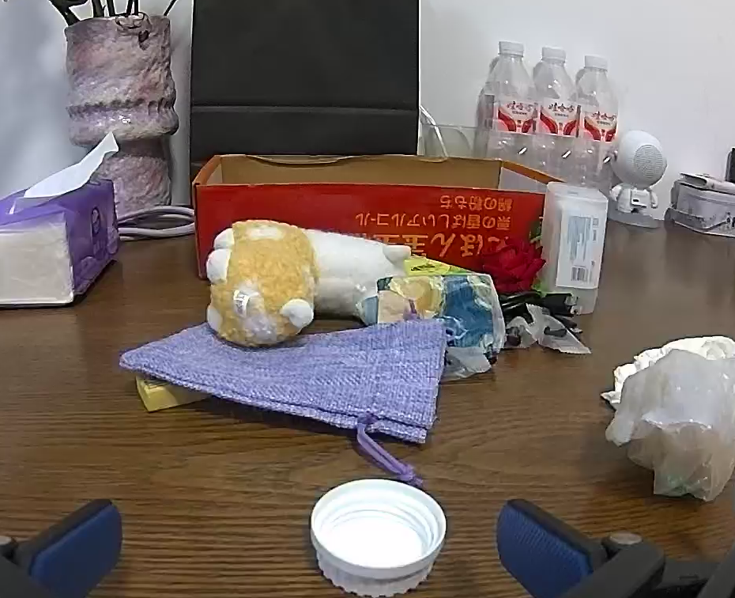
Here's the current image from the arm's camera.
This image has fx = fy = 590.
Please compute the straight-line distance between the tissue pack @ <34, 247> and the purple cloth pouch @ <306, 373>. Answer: 0.224m
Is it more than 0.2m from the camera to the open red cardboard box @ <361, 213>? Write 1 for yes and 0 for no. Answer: 1
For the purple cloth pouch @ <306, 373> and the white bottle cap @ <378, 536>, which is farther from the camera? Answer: the purple cloth pouch
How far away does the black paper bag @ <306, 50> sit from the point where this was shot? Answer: 0.611m
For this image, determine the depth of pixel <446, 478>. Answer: 0.218m
